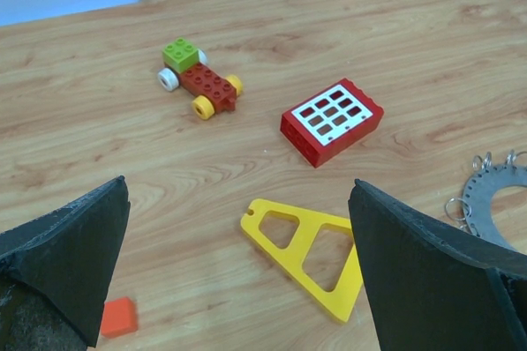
[request] How far laterally do the gripper fingers have to travel to be aligned with the small orange block at column 119, row 310?
1: right 101 millimetres
2: left 101 millimetres
[reply] 2
[request] How far laterally do the gripper fingers have to travel to be aligned with the yellow triangular block at column 338, row 300?
1: left 85 millimetres
2: right 85 millimetres
[reply] 2
[request] How far laterally do the gripper fingers have to travel to be aligned with the toy car at column 187, row 73?
1: right 66 millimetres
2: left 66 millimetres
[reply] 2
